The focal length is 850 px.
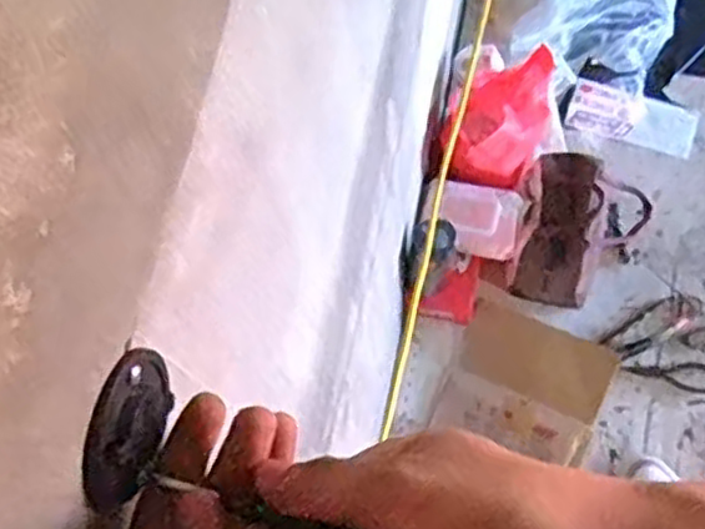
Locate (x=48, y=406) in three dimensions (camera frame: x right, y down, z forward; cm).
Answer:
(-8.8, 4.1, 24.8)

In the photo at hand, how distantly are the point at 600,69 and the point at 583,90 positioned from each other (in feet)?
0.17

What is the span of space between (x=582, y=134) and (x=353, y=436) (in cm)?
73.2

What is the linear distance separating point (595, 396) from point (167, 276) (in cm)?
109.1

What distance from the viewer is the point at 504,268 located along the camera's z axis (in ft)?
4.27

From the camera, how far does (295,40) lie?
0.44 m

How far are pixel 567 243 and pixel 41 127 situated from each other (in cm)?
112.8

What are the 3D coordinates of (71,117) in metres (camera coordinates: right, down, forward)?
(-0.077, -0.040, 0.235)

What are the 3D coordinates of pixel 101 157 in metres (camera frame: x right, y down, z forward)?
(-0.075, -0.032, 0.256)

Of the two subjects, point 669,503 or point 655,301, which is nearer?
point 669,503

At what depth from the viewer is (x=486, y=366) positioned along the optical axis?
131.9cm

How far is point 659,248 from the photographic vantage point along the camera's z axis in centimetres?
133.8

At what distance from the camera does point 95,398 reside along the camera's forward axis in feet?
0.92

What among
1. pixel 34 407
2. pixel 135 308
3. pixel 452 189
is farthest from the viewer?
pixel 452 189

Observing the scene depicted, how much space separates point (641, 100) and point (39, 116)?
4.409 feet

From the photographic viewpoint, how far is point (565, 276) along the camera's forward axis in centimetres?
129.9

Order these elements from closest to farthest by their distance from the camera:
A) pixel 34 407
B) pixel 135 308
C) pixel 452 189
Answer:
pixel 34 407 < pixel 135 308 < pixel 452 189

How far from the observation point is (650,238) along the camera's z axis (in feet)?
4.40

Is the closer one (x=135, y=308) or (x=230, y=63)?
(x=135, y=308)

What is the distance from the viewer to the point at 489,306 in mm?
1304

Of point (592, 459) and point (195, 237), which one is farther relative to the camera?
point (592, 459)

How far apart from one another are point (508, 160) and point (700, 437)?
0.51 m

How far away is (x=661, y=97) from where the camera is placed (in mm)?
1410
